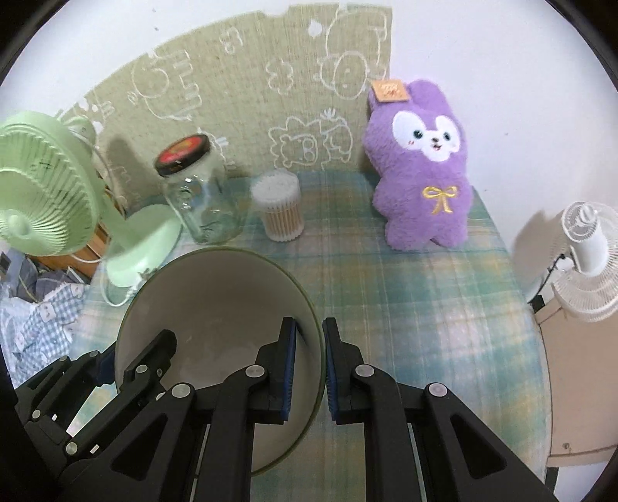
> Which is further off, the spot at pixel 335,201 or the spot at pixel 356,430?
The spot at pixel 335,201.
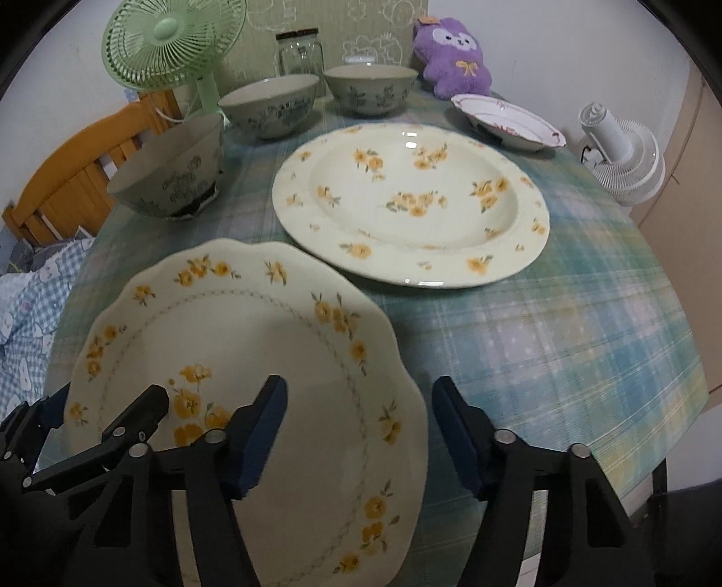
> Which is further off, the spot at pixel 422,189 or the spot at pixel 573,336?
The spot at pixel 422,189.
